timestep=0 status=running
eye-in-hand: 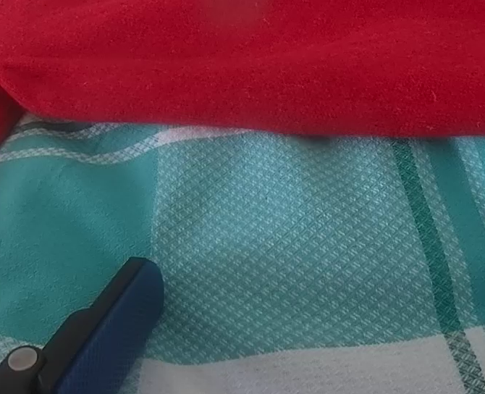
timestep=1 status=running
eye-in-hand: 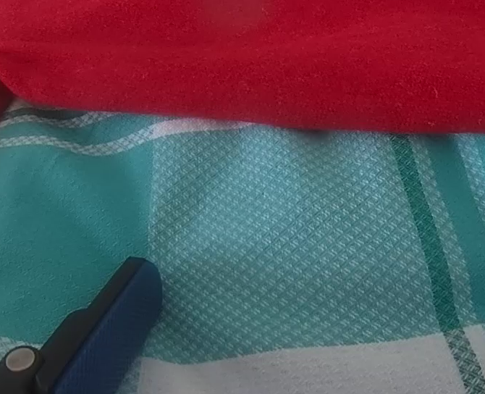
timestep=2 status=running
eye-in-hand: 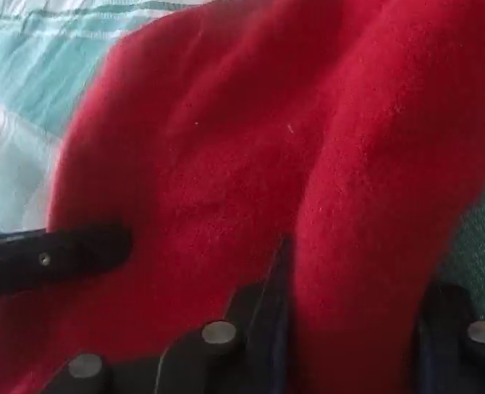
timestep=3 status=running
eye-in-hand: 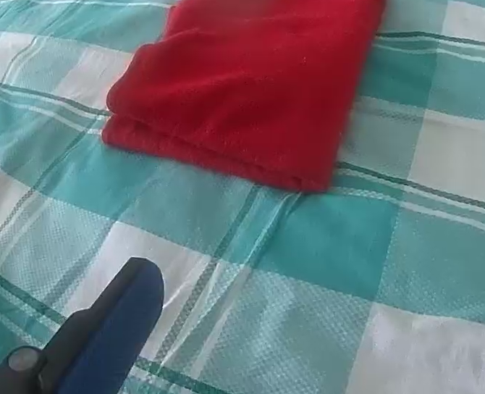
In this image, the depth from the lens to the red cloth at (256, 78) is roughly 32.4 cm.
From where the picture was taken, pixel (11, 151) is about 36.2 cm away.
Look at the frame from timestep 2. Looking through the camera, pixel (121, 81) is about 16.6 cm away.
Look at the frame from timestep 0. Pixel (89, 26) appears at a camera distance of 18.3 cm.
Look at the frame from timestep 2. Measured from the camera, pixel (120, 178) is 16.1 cm away.
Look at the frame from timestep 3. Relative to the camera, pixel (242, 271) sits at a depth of 26.2 cm.
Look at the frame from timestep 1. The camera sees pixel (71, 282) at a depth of 11.3 cm.
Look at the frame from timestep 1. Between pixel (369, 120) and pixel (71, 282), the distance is 9.6 cm.
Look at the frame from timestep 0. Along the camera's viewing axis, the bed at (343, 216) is 11.6 cm out.
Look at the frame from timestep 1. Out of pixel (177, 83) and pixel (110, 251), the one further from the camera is pixel (177, 83).
